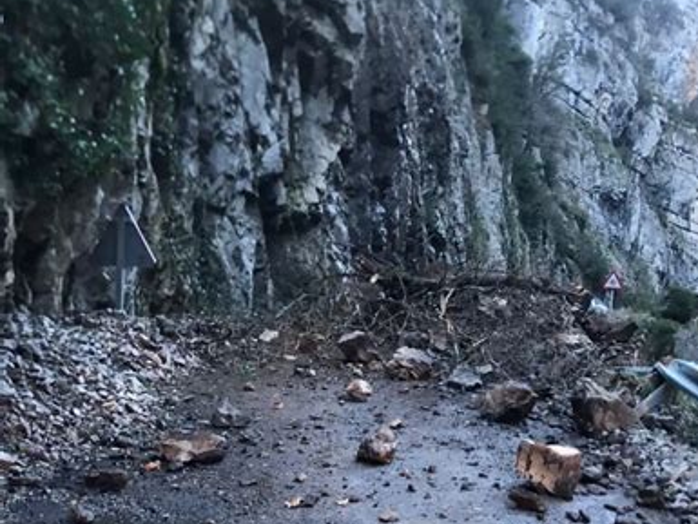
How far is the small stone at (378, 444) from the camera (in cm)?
519.5
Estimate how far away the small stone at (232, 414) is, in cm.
585.9
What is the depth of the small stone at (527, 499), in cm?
431.2
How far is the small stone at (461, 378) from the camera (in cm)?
741.0
